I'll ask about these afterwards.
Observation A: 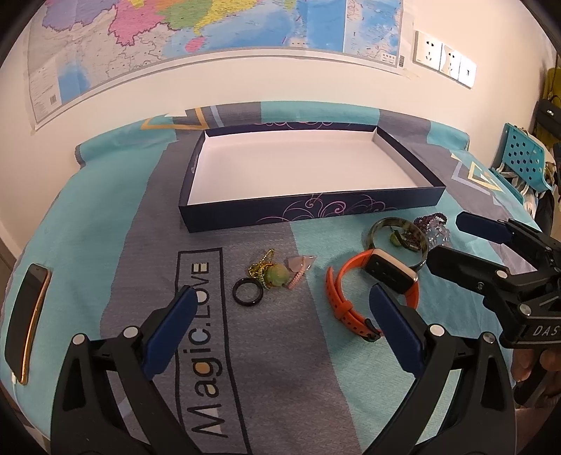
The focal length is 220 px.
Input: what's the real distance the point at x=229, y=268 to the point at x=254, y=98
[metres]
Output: 0.336
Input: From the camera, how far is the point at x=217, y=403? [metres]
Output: 0.091
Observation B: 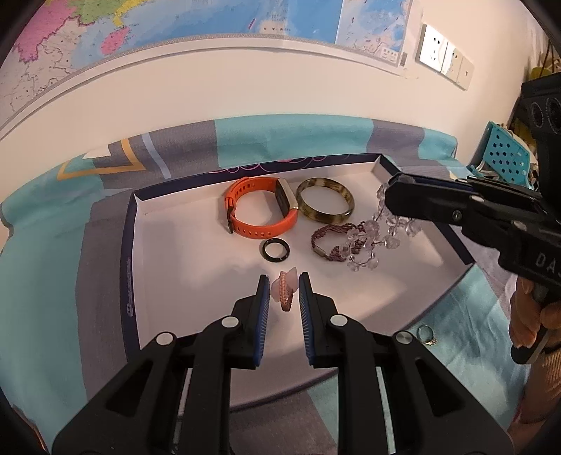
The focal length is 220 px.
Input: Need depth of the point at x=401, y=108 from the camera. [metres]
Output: 0.323
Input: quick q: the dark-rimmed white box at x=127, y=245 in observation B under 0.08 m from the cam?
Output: no
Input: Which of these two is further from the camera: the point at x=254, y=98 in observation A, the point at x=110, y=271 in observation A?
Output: point at x=254, y=98 in observation A
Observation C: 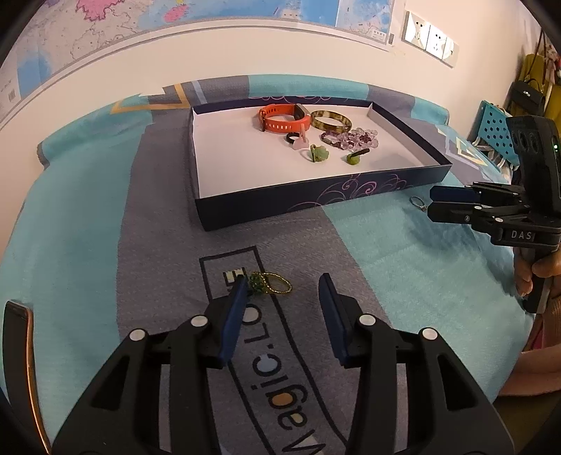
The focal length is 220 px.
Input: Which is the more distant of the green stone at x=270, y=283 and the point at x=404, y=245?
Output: point at x=404, y=245
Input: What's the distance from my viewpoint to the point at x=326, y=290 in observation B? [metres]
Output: 0.158
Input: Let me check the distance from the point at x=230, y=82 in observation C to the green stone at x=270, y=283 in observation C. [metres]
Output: 0.320
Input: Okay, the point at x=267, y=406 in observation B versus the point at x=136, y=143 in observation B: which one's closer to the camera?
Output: point at x=267, y=406 in observation B
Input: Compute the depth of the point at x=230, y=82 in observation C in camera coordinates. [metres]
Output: 0.286
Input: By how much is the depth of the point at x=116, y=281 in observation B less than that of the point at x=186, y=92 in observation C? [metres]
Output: 0.135
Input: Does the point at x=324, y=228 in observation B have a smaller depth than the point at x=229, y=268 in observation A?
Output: no
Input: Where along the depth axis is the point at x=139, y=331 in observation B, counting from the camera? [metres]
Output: 0.104
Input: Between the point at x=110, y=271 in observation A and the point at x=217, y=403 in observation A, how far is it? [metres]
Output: 0.147
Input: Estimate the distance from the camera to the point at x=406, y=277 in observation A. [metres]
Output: 0.135
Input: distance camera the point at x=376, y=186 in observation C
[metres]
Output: 0.180
